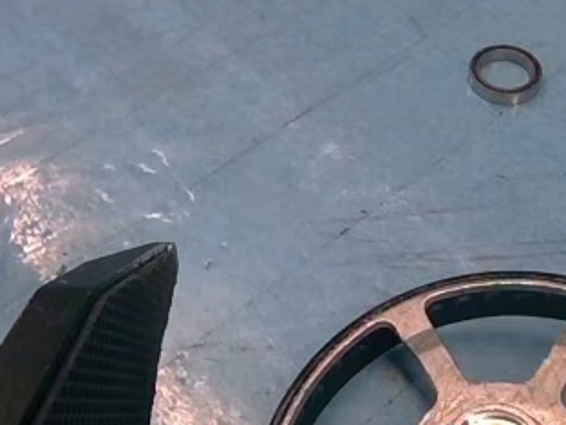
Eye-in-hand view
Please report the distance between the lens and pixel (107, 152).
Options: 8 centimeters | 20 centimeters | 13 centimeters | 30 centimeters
20 centimeters
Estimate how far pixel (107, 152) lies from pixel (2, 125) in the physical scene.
3 centimeters
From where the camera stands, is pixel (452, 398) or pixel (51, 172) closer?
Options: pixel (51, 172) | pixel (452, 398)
pixel (452, 398)
